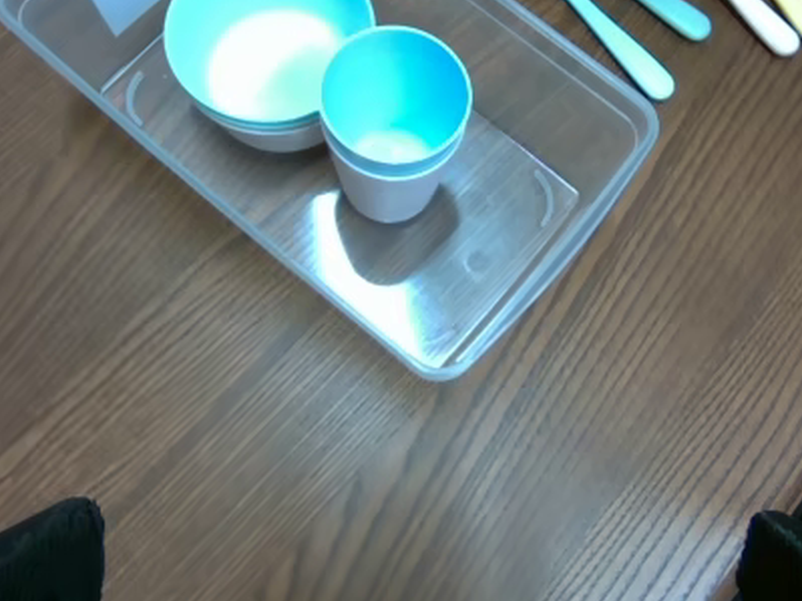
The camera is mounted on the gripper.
With respect to the blue bowl at (396, 85), the fingertips show up on the right side of the frame.
Gripper direction (vertical, image) to get closer to the blue bowl at (396, 85): up.
Toward the container at (437, 278), the blue bowl at (396, 85) must move in the image in this vertical direction: down.
